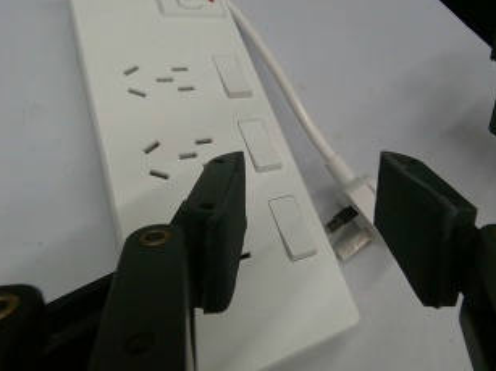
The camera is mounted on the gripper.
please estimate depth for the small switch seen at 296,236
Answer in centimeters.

~15.6 cm.

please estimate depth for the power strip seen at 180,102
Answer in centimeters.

~16.9 cm.

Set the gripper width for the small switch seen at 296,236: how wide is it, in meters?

~0.013 m.

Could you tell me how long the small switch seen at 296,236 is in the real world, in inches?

~1.1 in.

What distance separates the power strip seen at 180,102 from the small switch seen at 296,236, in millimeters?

~85 mm.

